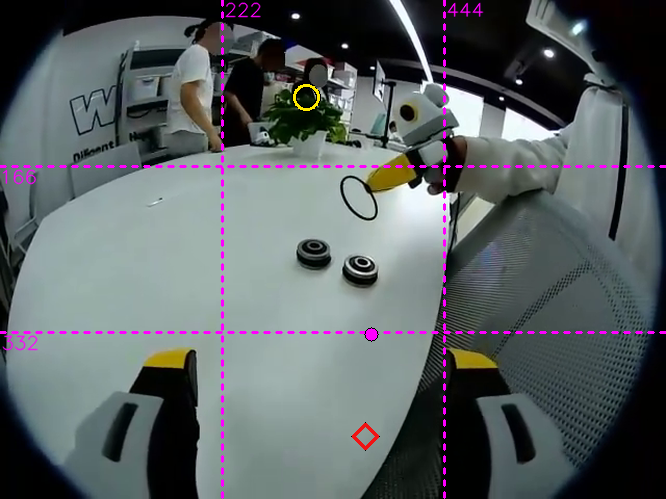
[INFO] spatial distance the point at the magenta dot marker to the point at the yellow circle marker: 91 cm.
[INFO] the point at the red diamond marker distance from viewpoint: 11 cm.
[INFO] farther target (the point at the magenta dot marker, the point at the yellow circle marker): The point at the yellow circle marker.
